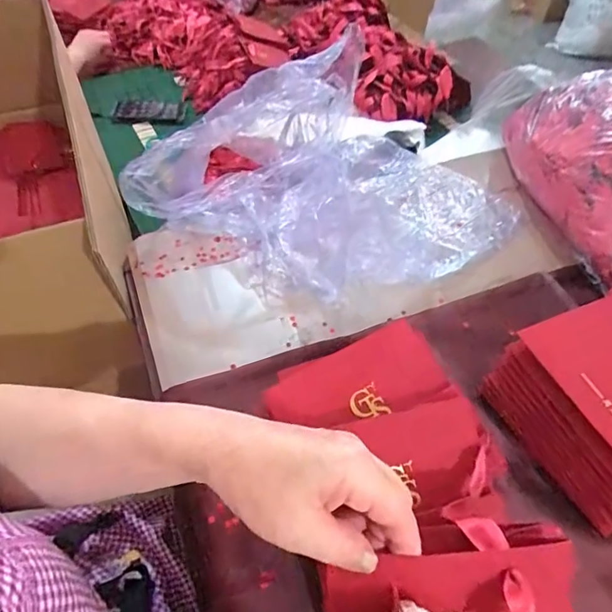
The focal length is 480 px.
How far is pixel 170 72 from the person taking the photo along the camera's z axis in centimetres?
121.3

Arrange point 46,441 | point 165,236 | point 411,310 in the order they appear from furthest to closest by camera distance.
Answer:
point 165,236 > point 411,310 > point 46,441

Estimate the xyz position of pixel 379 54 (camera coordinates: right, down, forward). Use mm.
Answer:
(168, -579, 1112)

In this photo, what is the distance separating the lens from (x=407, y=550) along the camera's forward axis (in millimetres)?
259

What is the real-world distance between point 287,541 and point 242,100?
365mm

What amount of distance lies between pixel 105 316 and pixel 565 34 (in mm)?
2717

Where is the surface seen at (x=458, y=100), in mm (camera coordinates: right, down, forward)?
(361, -488, 1145)

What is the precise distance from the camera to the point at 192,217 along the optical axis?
532mm

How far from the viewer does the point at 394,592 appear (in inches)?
10.28

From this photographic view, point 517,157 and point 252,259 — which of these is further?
point 517,157

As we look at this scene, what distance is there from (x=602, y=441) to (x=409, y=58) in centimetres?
101.5

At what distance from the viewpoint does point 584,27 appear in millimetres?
2295

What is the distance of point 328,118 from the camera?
57.9 centimetres

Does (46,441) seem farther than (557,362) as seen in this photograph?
No

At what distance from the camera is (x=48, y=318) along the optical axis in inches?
20.00

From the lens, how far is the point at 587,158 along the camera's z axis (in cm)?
49.7

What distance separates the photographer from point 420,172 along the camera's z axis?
0.62 metres

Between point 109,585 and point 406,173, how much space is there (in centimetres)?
54.0

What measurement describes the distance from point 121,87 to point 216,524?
1.20 metres

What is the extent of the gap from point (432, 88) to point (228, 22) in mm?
481

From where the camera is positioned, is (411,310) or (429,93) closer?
(411,310)

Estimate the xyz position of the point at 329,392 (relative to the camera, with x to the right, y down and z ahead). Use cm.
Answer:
(1.9, 6.9, 38.4)

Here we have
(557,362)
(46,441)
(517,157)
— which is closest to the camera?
(46,441)
